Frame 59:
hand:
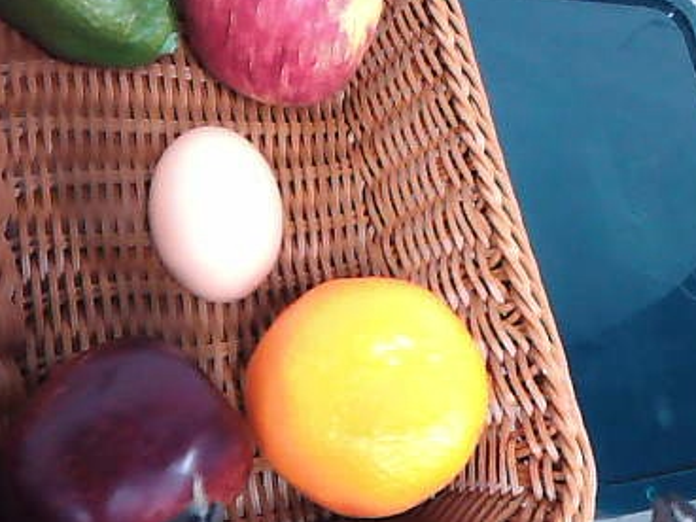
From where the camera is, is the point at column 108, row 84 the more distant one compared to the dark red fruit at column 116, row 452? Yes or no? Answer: yes
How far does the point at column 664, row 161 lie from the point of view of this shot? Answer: roughly 16.7 inches
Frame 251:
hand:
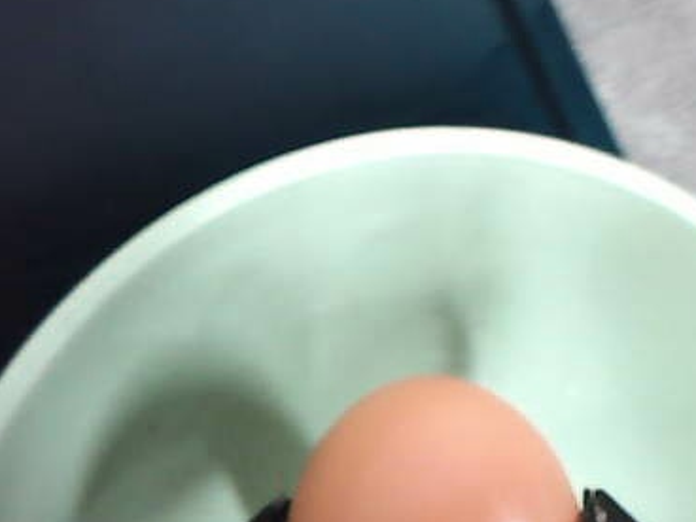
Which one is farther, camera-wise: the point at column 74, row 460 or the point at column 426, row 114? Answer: the point at column 426, row 114
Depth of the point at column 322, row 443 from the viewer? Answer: roughly 4.5 inches
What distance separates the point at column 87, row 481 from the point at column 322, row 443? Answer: roughly 1.2 inches
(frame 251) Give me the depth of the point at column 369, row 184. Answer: roughly 4.5 inches
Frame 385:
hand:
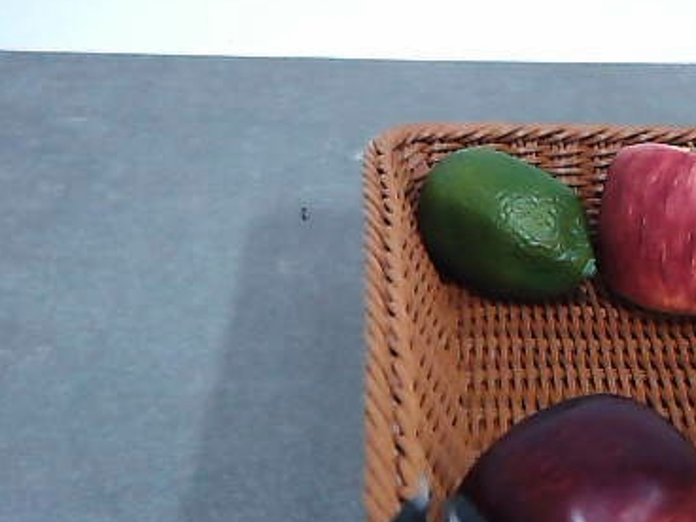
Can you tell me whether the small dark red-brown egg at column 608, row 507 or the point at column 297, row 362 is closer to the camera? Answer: the small dark red-brown egg at column 608, row 507
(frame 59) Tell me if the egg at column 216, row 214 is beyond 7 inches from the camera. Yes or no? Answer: yes
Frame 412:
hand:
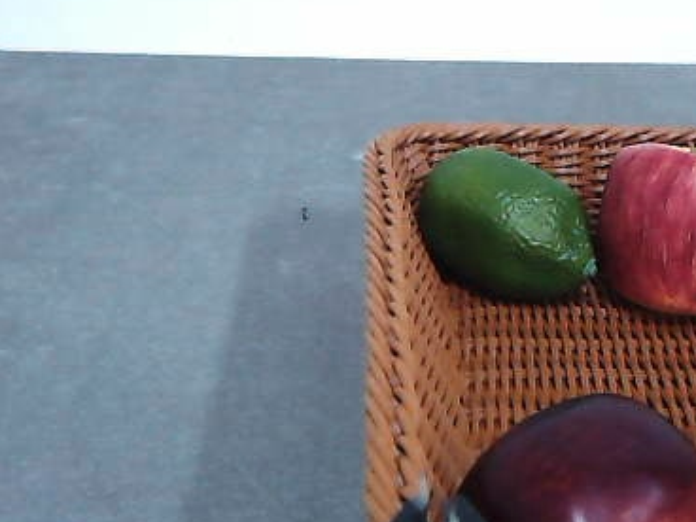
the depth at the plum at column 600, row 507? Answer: roughly 7.4 inches
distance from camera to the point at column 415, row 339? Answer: roughly 10.3 inches
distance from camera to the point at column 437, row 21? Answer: roughly 27.3 inches
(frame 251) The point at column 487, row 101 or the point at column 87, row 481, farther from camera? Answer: the point at column 487, row 101
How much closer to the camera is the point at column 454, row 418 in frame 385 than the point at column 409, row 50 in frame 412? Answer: 16.4 inches
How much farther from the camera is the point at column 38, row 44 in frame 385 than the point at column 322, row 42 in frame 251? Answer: 21.0 inches
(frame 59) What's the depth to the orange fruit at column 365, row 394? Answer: roughly 9.9 inches
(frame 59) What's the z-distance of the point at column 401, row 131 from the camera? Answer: roughly 13.5 inches
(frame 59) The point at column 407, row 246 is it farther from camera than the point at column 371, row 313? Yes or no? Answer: yes
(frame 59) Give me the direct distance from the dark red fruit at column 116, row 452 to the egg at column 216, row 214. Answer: roughly 3.5 inches
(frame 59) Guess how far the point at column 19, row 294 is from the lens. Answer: roughly 11.7 inches
